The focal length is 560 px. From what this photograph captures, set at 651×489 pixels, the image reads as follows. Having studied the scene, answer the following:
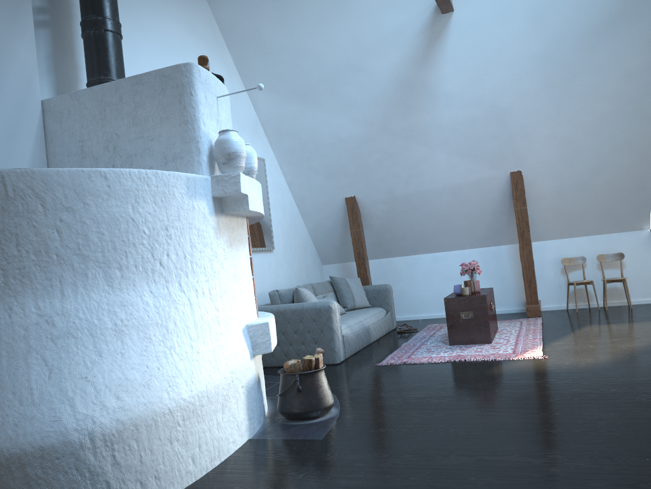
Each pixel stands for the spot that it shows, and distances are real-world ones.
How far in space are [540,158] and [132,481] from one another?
19.9 ft

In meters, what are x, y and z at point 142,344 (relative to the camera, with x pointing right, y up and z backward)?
(-0.89, -0.49, -2.75)

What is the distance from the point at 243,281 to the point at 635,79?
4.98 metres

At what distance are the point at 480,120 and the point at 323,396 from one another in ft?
14.4

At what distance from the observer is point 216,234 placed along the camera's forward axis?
3434 mm

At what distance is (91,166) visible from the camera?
3.70 metres

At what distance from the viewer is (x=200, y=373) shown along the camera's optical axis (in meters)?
2.94

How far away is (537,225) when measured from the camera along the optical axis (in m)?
7.59

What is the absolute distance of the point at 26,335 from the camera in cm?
251

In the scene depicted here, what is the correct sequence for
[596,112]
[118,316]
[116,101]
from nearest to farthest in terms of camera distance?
[118,316], [116,101], [596,112]

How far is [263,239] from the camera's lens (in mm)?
7023

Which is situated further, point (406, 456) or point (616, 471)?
point (406, 456)

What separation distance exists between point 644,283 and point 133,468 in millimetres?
6972

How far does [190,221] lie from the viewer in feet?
10.6

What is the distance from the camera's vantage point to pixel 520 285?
7.85m

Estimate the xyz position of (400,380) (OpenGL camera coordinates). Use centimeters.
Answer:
(59, -107, -446)

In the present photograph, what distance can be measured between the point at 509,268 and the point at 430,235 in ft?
3.89

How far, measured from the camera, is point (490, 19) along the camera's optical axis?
5.98 meters

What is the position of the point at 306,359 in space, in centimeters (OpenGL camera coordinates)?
(-13, -75, -366)

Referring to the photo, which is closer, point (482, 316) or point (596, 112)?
point (482, 316)

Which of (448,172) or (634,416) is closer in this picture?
(634,416)

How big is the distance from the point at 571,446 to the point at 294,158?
5.65 m

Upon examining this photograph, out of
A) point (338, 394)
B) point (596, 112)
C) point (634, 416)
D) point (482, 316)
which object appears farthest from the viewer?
point (596, 112)
